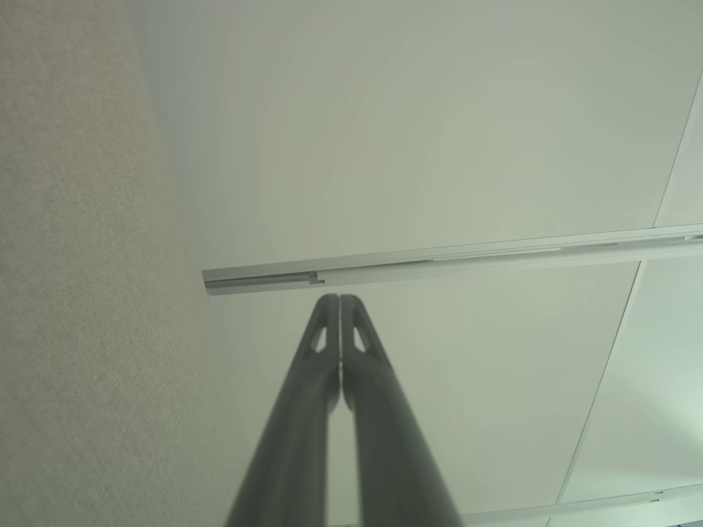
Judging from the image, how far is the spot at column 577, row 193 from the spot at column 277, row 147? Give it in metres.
0.505 metres
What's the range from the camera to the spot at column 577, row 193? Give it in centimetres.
61.1 centimetres
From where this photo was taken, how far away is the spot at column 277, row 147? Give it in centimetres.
55.7 centimetres
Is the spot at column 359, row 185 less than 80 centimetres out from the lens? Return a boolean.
true
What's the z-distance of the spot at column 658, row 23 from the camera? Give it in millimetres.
488 millimetres
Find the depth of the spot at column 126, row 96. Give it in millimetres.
283 millimetres
